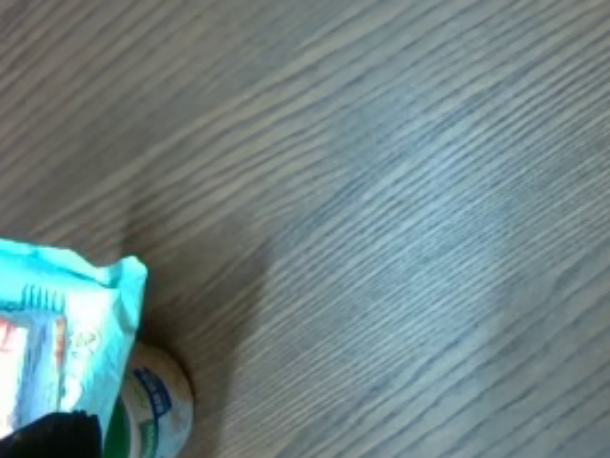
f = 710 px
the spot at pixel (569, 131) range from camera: 31.6 centimetres
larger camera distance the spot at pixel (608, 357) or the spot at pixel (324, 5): the spot at pixel (324, 5)
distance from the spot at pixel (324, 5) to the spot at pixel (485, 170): 11.8 centimetres
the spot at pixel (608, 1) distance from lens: 31.1 centimetres
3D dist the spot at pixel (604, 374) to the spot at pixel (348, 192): 15.0 centimetres
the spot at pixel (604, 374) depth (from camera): 30.9 centimetres
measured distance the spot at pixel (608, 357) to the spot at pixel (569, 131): 10.7 centimetres
